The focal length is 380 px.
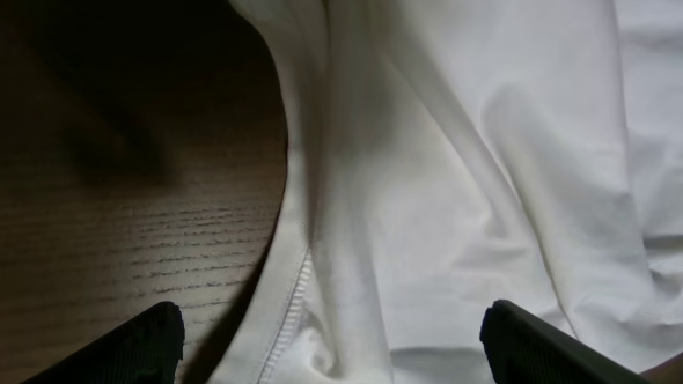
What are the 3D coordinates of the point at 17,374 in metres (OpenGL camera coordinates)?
(-0.112, -0.063, -0.128)

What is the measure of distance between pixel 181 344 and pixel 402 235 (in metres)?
0.102

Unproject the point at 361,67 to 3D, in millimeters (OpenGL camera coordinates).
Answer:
(8, 47, -140)

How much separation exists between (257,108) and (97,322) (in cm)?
9.6

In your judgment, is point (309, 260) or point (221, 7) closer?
point (221, 7)

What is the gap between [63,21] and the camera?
107 mm

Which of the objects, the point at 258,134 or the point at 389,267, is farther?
the point at 389,267

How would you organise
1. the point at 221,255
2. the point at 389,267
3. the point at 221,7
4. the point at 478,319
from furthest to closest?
the point at 478,319
the point at 389,267
the point at 221,255
the point at 221,7

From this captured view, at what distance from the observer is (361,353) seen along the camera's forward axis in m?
0.164

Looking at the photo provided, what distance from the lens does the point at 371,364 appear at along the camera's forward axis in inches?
6.61

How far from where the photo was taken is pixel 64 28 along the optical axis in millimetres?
107

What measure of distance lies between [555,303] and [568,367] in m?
0.183

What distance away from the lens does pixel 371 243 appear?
161mm

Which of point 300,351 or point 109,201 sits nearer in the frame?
point 109,201

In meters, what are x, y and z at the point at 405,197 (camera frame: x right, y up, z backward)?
(0.028, -0.002, -0.164)

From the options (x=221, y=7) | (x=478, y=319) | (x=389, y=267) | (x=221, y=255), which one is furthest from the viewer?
(x=478, y=319)

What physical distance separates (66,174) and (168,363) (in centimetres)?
7.3

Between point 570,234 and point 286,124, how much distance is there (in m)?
0.170

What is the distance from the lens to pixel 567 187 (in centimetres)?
20.0

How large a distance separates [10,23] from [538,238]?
0.234 m

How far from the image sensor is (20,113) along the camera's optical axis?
0.356ft

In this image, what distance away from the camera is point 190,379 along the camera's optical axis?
0.504ft

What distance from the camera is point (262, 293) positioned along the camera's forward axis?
0.481 ft
